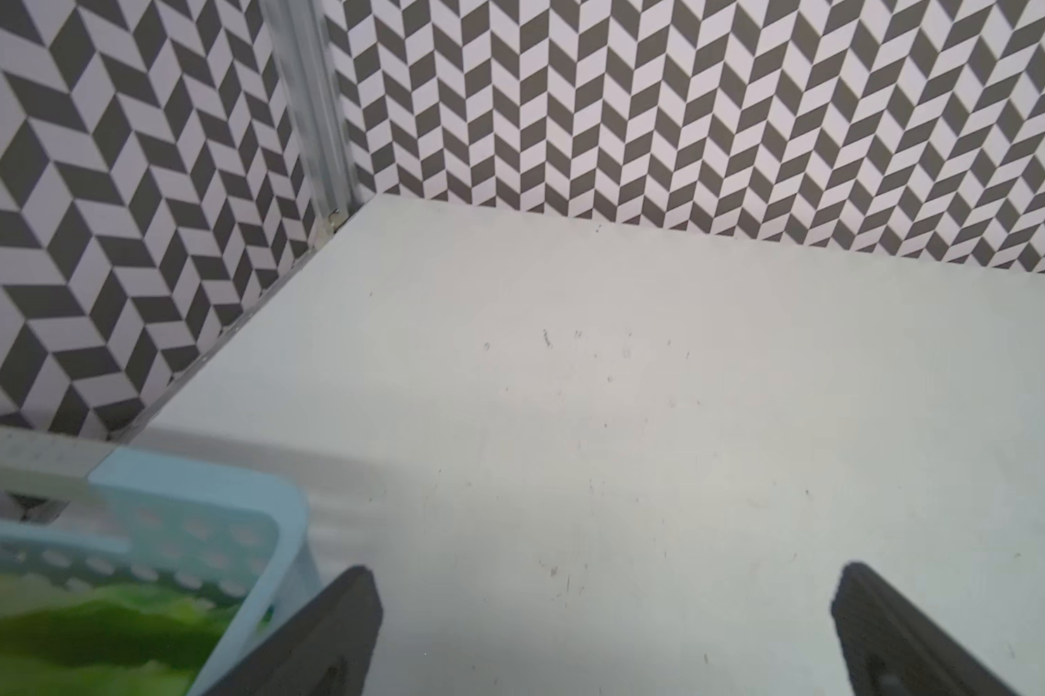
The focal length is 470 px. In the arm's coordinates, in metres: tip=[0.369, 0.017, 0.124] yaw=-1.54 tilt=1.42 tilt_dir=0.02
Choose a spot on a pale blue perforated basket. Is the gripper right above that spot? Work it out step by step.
Pale blue perforated basket: pixel (197, 511)
Spot straight below the gripper: below the image
Offset right in the image ≈ -0.113 m
Offset up in the image ≈ 0.033 m
Image right, in the arm's axes = (cos(yaw), sin(yaw)) = (cos(-1.54), sin(-1.54)) = (0.031, -1.000)
Image up, in the arm's axes = (-sin(yaw), cos(yaw)) = (1.000, 0.031)
Move = offset right · image right + offset up · image up = -0.113 · (0.031, -1.000) + 0.033 · (1.000, 0.031) = (0.029, 0.114) m
Target = tip + move = (0.369, 0.017) + (0.029, 0.114) = (0.398, 0.131) m
Distance to move = √(0.029² + 0.114²) = 0.118 m
Lined up (within 0.02 m)? 0.118 ≥ 0.02, so no
